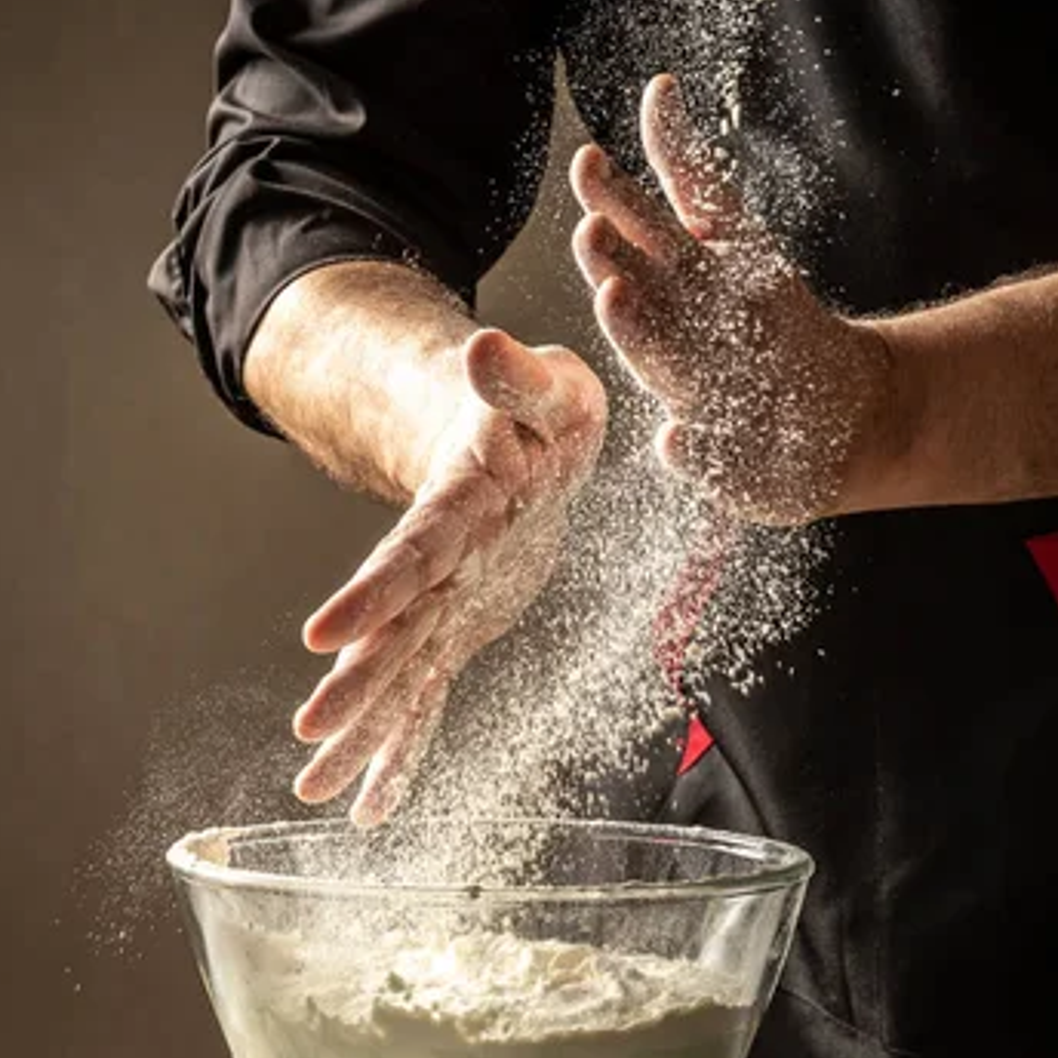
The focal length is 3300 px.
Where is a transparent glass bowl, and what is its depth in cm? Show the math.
Location: (487, 985)
Opposite edges: (204, 979), (770, 985)
Span in pixels = sqrt((770 - 204)^2 + (985 - 979)^2) = 566 px
True span ≈ 21.2 cm
Depth = focal length * true span / span in pixels = 3300 * 21.2 / 566 = 123.6 cm
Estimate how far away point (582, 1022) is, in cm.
121.8
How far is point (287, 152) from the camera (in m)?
1.669
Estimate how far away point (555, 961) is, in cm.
124.7
